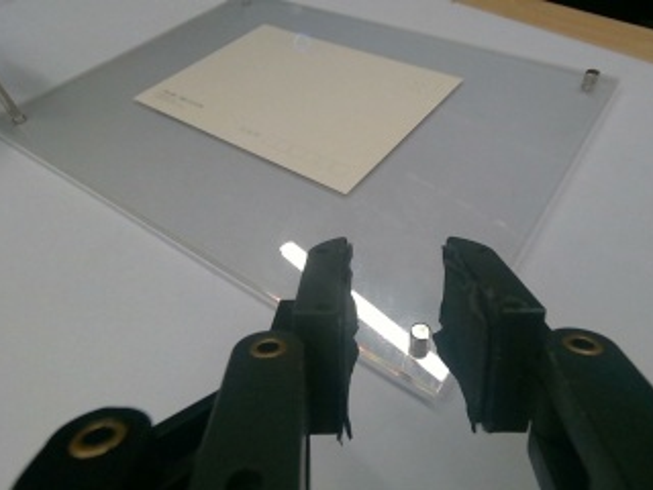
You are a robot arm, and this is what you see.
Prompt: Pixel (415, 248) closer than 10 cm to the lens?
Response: nope

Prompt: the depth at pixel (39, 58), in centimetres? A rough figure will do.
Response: 38 cm

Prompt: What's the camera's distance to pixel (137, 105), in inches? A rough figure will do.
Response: 12 in

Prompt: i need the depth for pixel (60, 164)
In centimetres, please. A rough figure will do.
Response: 28 cm

